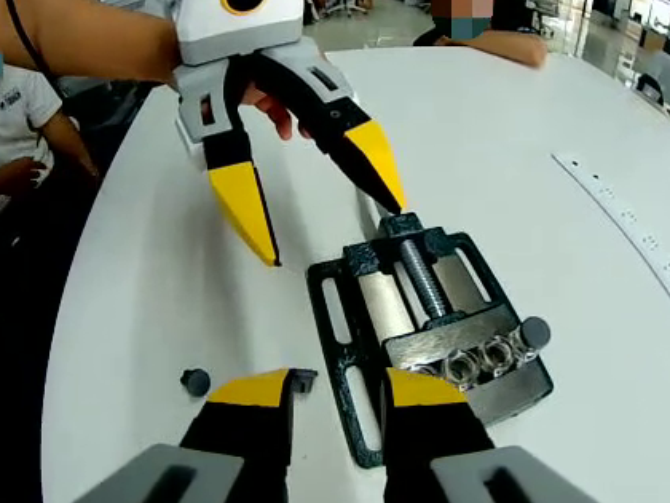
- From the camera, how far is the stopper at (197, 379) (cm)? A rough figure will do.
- ~19 centimetres.
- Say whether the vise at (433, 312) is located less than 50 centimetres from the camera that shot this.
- Yes.
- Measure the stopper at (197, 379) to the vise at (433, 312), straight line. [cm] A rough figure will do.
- ~15 centimetres.
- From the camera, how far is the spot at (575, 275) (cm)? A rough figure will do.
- ~24 centimetres.
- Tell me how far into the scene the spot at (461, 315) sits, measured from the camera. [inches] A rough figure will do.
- ~7 inches.
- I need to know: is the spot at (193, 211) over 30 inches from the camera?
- No.
